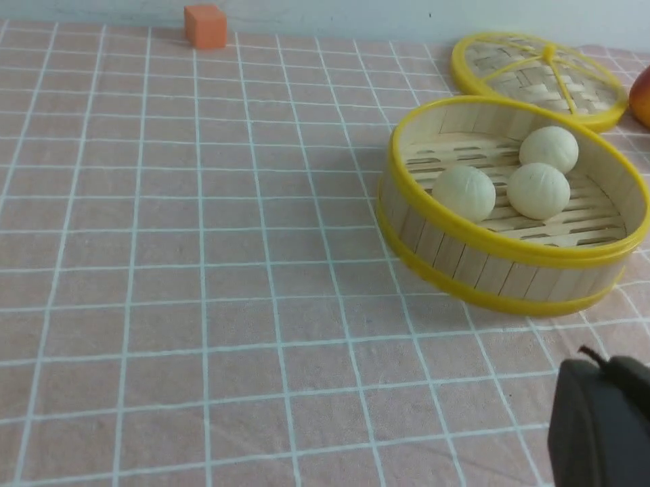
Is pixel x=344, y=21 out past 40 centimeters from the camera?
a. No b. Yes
b.

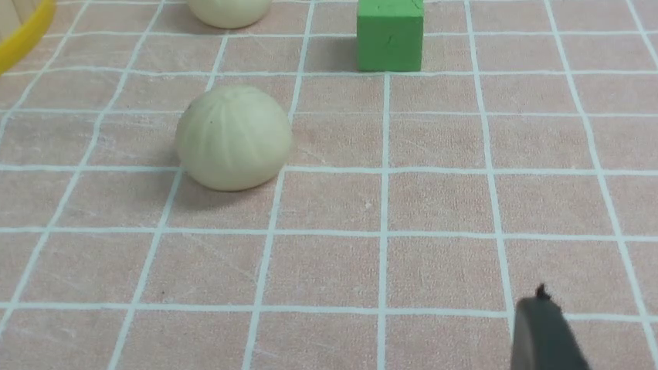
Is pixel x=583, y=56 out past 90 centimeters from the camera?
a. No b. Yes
a.

